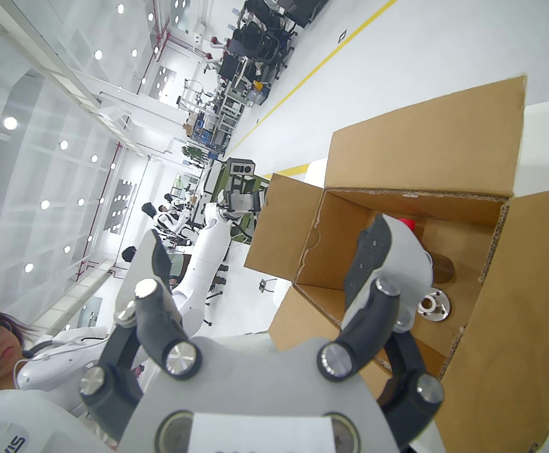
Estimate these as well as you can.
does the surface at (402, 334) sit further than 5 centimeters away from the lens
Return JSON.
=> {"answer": true}
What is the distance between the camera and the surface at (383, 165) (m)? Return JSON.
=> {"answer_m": 0.313}
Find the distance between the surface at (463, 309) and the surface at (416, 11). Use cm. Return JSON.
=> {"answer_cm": 229.3}
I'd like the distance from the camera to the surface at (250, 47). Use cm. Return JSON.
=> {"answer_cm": 381.6}
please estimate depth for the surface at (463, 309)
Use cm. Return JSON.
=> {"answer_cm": 29.8}
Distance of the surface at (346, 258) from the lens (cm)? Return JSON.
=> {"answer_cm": 50.6}
